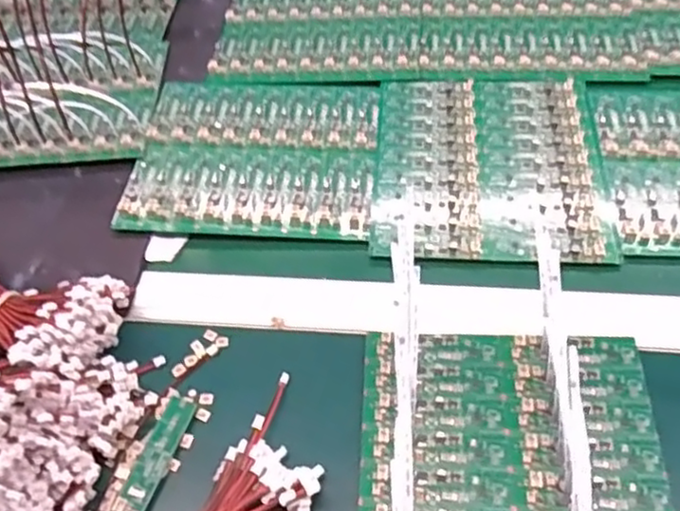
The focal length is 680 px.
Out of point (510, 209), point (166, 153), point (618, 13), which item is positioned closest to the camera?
point (510, 209)

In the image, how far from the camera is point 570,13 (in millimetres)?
634

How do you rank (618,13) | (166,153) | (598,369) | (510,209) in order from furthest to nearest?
(618,13) → (166,153) → (510,209) → (598,369)

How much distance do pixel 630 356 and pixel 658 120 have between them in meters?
0.223

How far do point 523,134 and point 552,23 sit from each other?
151mm

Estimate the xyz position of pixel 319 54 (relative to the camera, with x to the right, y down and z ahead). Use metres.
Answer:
(-0.019, -0.185, 0.623)

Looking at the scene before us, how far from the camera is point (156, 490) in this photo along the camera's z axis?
15.52 inches

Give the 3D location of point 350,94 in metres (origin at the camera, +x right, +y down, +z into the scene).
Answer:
(0.009, -0.141, 0.591)

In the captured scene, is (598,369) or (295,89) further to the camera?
(295,89)

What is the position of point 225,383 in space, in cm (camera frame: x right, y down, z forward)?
(-7.4, 8.2, 43.2)

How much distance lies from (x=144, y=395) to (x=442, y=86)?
1.162 feet

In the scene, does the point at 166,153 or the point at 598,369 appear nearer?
the point at 598,369

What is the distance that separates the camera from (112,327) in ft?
1.471

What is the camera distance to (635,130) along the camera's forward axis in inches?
21.09

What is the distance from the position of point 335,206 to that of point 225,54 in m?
0.225

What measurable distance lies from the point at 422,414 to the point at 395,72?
0.323 metres

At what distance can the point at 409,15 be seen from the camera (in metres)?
0.648

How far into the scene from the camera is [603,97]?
562mm

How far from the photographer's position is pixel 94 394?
40.4 cm

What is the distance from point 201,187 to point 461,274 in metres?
0.211

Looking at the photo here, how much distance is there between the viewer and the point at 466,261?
0.479 m

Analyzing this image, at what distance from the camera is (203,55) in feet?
2.097
